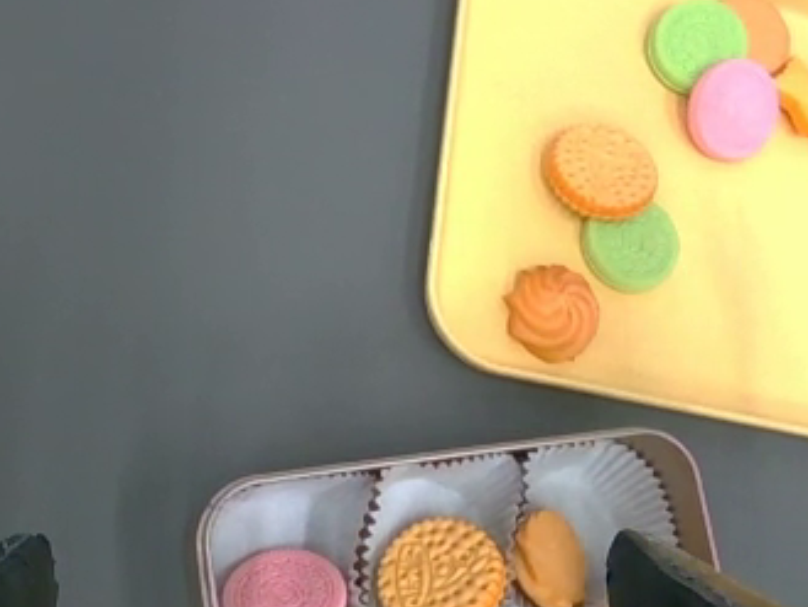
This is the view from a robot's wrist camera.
Query: Pushing the orange swirl rightward: does that bring it nearer the image centre?
Result: no
Query: Which would survive longer if the image were gradually cropped from the left: the orange swirl or the pink cookie @ [733, 111]?
Result: the pink cookie
Query: If this photo were rotated 90 degrees counterclockwise, would the pink cookie @ [733, 111] end up below or above the round orange cookie @ [600, 173]?
Result: above
Query: If each object's y is its pixel distance from the top edge of the image, which is nearer zero, the orange swirl or the pink cookie @ [733, 111]?
Result: the pink cookie
